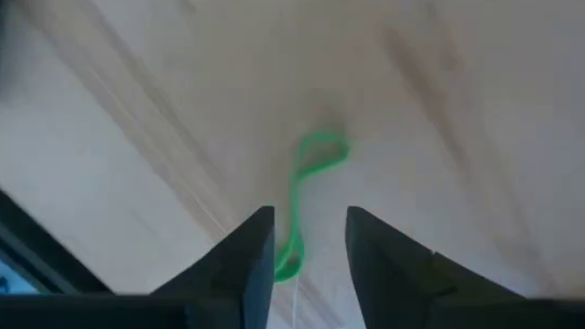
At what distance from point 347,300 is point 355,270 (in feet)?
0.298

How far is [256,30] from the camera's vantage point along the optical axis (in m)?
0.117

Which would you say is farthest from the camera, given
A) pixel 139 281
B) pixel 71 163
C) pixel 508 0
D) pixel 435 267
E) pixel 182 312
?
pixel 139 281

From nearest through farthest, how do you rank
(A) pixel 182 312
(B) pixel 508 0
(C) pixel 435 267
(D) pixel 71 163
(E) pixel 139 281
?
(A) pixel 182 312, (C) pixel 435 267, (B) pixel 508 0, (D) pixel 71 163, (E) pixel 139 281

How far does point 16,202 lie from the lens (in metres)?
0.151

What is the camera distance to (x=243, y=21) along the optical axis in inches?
4.56

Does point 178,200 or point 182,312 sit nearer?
point 182,312

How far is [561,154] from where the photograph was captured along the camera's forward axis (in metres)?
0.137

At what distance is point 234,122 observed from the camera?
0.132 metres

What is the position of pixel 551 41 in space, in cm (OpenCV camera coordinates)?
(8.6, -4.1, 11.8)

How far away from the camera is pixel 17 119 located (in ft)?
0.434

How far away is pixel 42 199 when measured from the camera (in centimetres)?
15.0

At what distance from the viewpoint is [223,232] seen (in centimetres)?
15.6

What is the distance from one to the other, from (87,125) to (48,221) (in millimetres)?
57

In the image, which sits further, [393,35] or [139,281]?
[139,281]

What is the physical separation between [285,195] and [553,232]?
116 mm

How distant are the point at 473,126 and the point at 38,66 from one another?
16.3 centimetres

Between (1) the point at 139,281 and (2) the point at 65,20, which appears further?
(1) the point at 139,281

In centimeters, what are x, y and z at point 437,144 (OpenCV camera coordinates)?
(5.5, -0.8, 13.5)

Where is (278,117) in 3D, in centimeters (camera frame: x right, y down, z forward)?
(-0.6, -1.8, 13.1)

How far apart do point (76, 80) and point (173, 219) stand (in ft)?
0.223

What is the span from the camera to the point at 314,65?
12.2cm

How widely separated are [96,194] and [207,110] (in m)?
0.065
